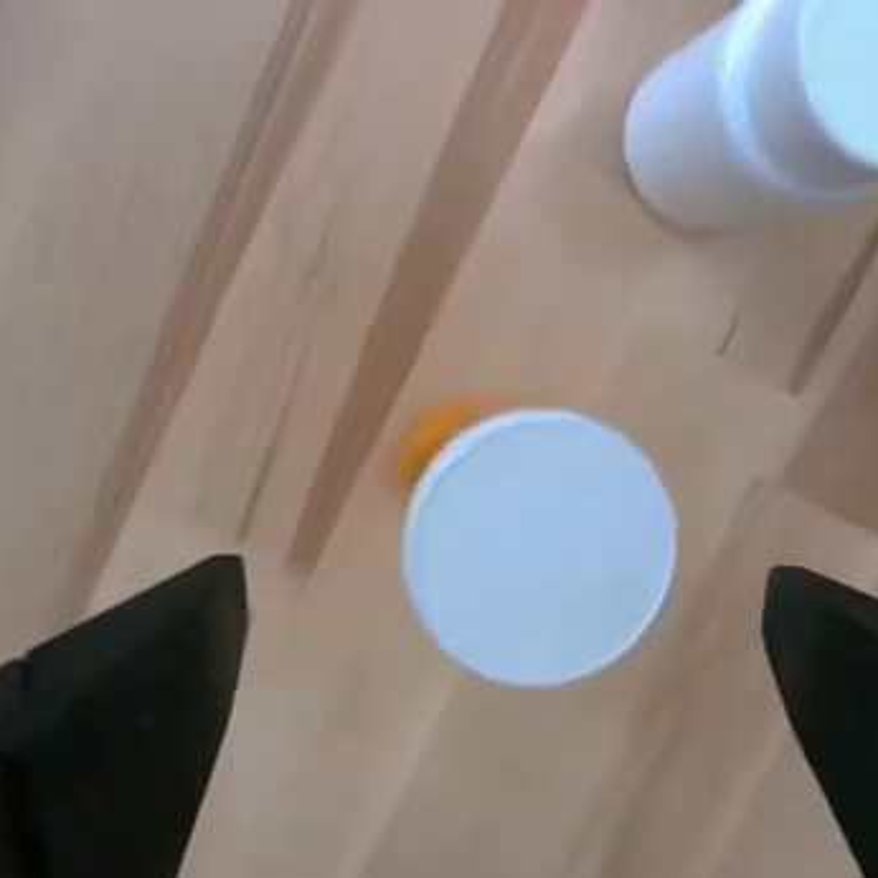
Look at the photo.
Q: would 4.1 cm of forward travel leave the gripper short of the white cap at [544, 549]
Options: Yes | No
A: No
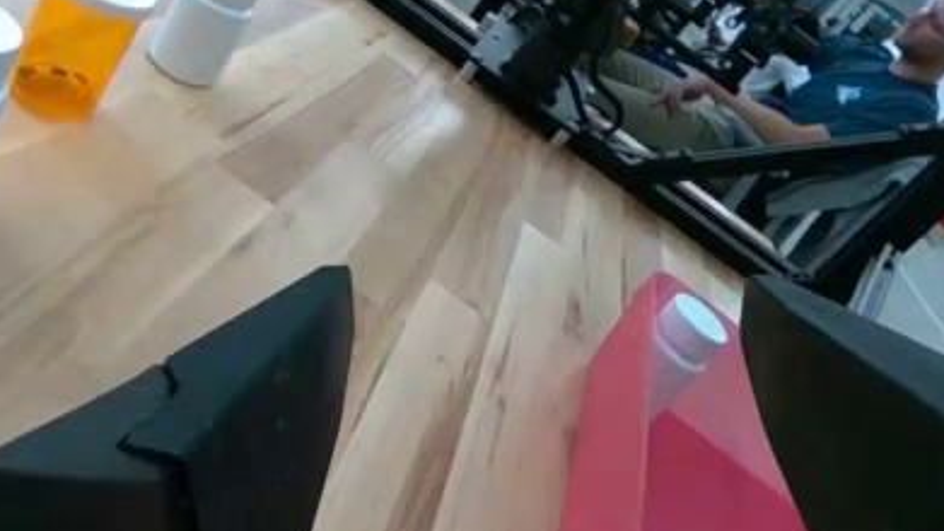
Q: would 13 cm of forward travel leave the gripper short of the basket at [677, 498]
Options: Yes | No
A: Yes
